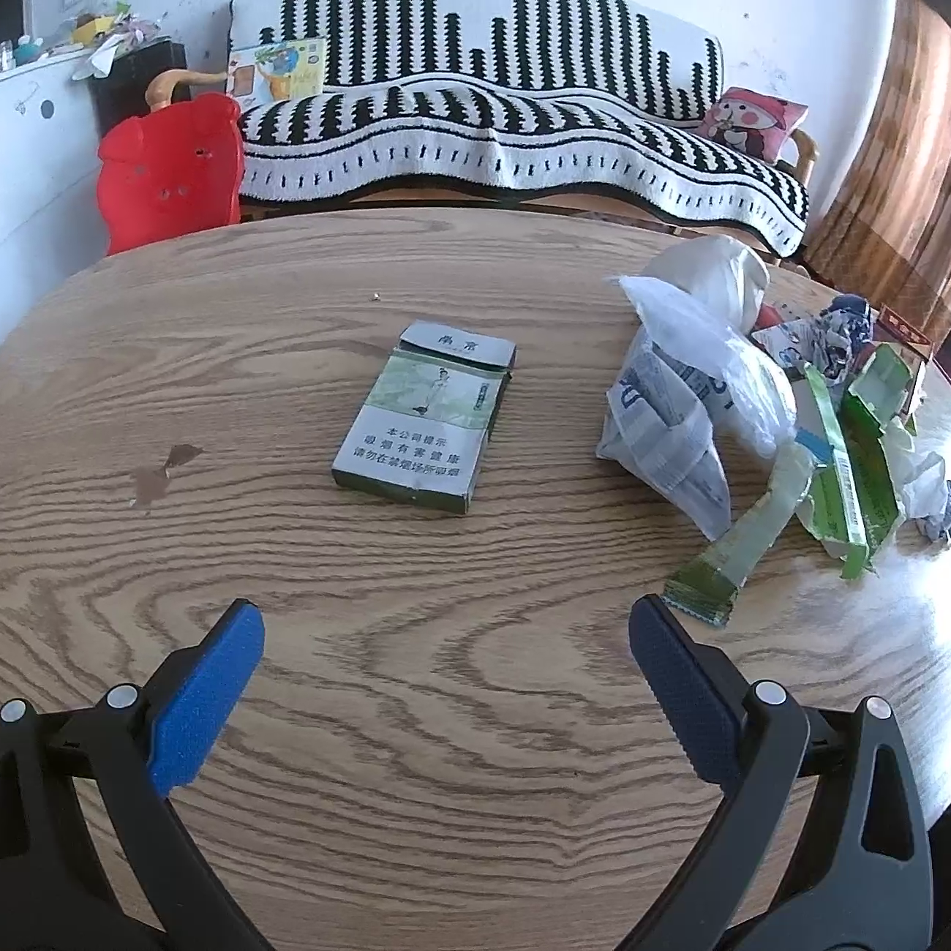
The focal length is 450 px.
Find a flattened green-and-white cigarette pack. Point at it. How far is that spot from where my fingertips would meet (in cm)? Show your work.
Where the fingertips would meet: at (440, 591), depth ≈ 13.1 cm
Flattened green-and-white cigarette pack: at (429, 418), depth ≈ 18.5 cm
Ahead = object depth - fingertip depth = 18.5 - 13.1 = 5.4 cm
Right of the fingertips ≈ -0.5 cm
Down from the fingertips ≈ -5.8 cm
Straight-line distance = √(ahead² + right² + down²) = √(5.4² + (-0.5)² + (-5.8)²) = 7.9 cm
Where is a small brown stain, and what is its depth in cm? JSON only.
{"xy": [162, 476], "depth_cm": 17.7}
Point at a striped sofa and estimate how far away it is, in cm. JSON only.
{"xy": [513, 132], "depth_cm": 67.8}
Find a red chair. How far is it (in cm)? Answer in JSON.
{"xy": [173, 173], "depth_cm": 60.1}
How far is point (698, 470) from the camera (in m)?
0.14
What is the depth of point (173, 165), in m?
0.59
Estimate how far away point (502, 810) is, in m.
0.11
